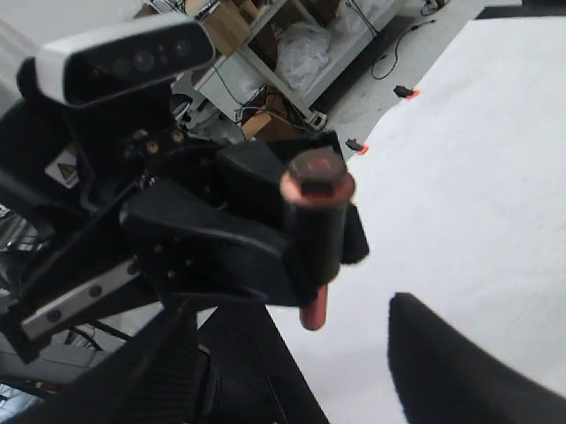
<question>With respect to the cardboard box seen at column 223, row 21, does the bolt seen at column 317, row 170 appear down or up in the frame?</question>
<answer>down</answer>
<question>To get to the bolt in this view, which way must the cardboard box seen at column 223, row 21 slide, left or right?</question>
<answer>right</answer>
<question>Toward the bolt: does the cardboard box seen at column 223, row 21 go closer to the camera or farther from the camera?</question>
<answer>closer</answer>
